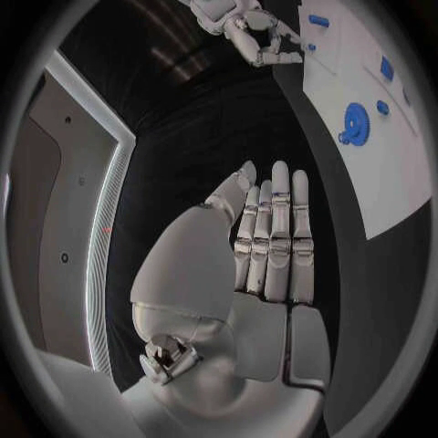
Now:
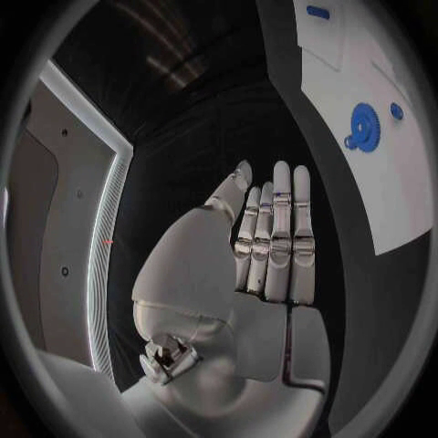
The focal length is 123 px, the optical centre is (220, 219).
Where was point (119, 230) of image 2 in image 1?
[120, 219]
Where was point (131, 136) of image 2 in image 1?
[134, 126]
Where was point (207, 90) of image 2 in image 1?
[211, 84]
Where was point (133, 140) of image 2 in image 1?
[136, 131]
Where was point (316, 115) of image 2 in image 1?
[314, 113]
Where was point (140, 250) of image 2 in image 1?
[141, 239]
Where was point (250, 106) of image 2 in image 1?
[253, 102]
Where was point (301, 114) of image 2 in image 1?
[301, 112]
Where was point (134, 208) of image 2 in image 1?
[135, 198]
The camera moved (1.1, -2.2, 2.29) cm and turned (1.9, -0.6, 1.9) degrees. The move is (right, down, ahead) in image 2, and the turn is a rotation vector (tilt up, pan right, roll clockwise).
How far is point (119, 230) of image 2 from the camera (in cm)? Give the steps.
Match in image 1: (120, 219)
Lens distortion: too large to triangulate
Depth ≈ 114.0 cm
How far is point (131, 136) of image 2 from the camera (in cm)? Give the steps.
Match in image 1: (134, 126)
Lens distortion: too large to triangulate
Depth ≈ 133.7 cm
